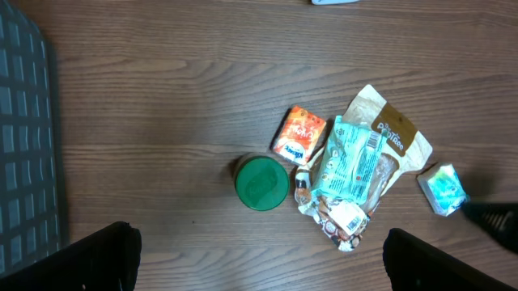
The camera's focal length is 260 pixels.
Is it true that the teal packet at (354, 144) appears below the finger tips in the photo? no
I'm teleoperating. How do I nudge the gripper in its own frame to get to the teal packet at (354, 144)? 135 millimetres to the right, then 89 millimetres down, then 266 millimetres forward
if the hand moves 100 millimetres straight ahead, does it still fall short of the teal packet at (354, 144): yes
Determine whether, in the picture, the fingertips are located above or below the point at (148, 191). below
